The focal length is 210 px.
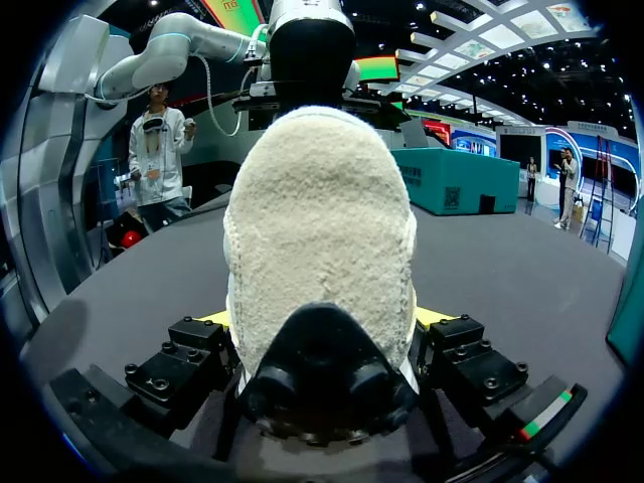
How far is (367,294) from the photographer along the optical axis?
6.3cm

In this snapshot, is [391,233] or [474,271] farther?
[474,271]

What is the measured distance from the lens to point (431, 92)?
17.248 ft

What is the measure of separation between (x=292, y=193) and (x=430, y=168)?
0.434 metres

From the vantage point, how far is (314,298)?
0.062 meters

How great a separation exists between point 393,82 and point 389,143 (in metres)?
4.815

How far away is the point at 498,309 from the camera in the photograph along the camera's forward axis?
0.423 ft

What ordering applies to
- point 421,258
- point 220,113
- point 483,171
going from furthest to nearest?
point 220,113 > point 483,171 > point 421,258

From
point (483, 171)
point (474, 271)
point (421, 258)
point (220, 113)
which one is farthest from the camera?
point (220, 113)

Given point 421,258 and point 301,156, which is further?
point 421,258

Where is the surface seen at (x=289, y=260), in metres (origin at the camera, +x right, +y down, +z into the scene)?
(-0.011, 0.008, 0.064)

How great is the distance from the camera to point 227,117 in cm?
223.1

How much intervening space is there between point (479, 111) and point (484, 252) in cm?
831.6

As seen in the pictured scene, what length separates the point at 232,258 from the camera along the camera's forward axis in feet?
0.219

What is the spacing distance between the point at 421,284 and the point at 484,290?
69 mm

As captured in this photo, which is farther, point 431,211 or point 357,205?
point 431,211

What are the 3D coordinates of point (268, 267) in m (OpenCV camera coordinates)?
(-0.017, 0.011, 0.065)

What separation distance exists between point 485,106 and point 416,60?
2.944 meters

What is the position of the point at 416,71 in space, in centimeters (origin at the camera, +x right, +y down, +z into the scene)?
(295.6, -516.4, 492.4)

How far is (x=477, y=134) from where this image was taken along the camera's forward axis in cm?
527.0

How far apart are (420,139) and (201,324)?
3.022 feet

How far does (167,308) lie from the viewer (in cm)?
15.0

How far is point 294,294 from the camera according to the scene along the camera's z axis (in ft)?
0.205
